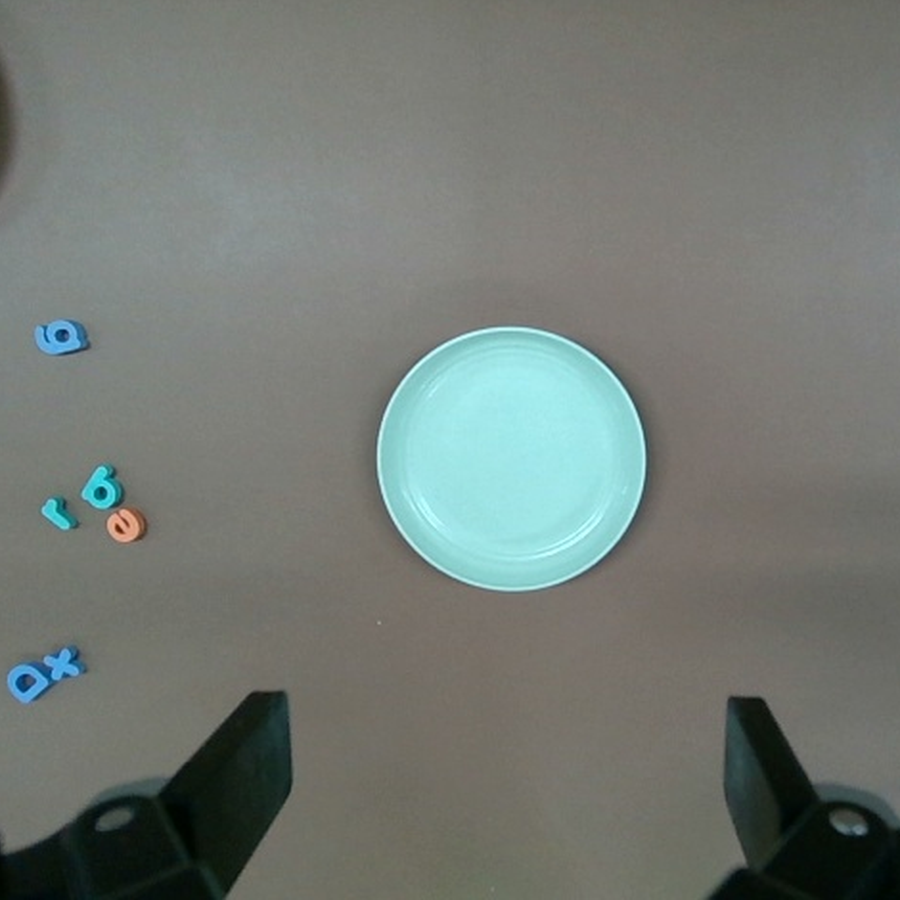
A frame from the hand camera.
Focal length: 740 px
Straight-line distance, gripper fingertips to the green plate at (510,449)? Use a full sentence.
Distance from the claw tips to the green plate at (510,449) is estimated at 40.8 centimetres.
